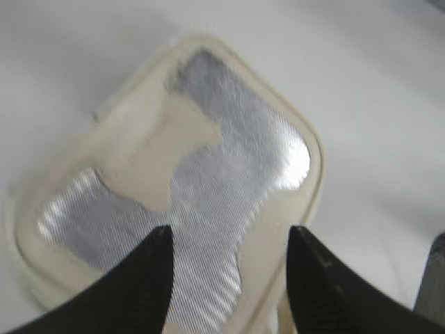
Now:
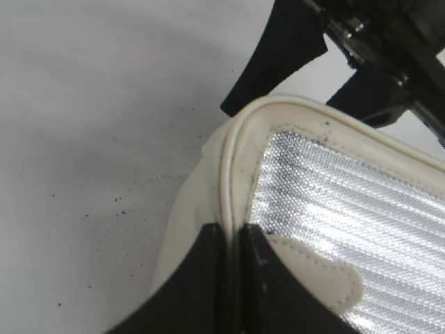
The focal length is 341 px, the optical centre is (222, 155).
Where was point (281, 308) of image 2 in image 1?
on the gripper
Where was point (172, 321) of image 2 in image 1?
on the gripper
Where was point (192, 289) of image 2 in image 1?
on the gripper
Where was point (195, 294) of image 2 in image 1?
on the gripper
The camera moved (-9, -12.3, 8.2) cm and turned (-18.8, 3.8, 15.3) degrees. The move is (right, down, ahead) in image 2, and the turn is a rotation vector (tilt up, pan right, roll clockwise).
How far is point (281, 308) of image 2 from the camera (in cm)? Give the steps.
Same point in image 1: it moves with the camera, so can't triangulate
Depth by eye ≈ 7.0 cm
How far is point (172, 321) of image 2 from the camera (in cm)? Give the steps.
Same point in image 1: it moves with the camera, so can't triangulate
Depth by eye ≈ 6.6 cm
